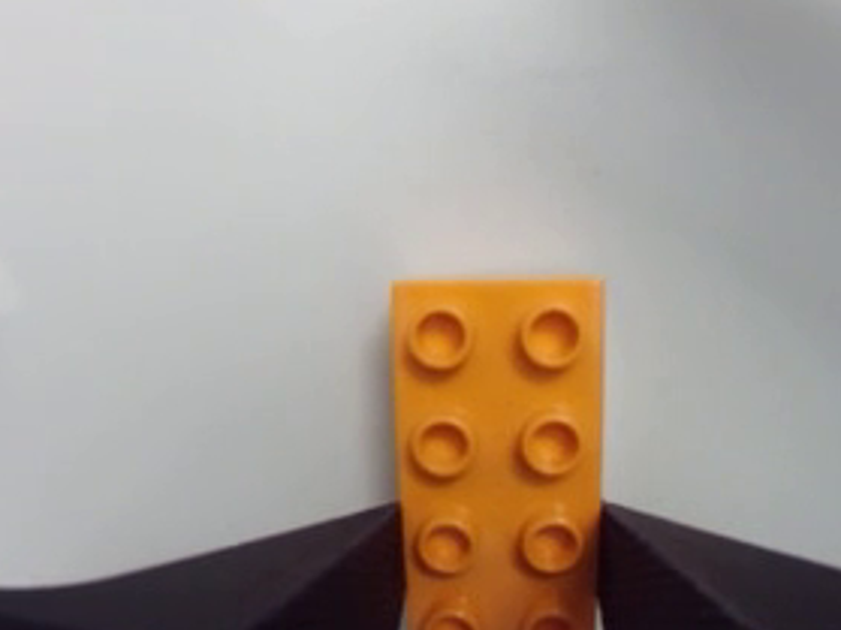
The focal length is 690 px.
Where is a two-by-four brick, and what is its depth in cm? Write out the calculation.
Location: (501, 462)
Opposite edges: (396, 468), (601, 468)
Span in pixels = 601 - 396 = 205 px
Physical span ≈ 3.2 cm
Distance from the camera = focal length × physical span / span in pixels = 690 × 3.2 / 205 = 10.8 cm
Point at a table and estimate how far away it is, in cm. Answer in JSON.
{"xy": [465, 28], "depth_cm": 11.3}
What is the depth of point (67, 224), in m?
0.11
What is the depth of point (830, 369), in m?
0.12
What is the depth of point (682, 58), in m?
0.12
